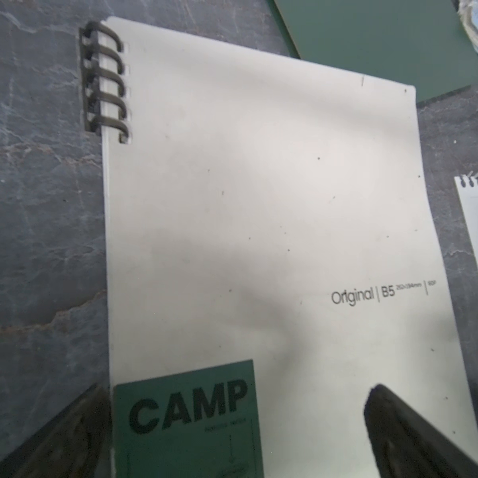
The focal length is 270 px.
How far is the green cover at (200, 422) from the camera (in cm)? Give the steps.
Physical size: about 5.5 cm
Opposite edges: (114, 429), (257, 418)
Size in the image = sqrt((257 - 114)^2 + (429 - 418)^2) = 143 px
Distance from the camera = focal length * physical size / size in the image = 270 * 5.5 / 143 = 10.4 cm
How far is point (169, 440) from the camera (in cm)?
10.1
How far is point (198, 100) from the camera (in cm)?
13.3
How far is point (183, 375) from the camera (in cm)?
10.8
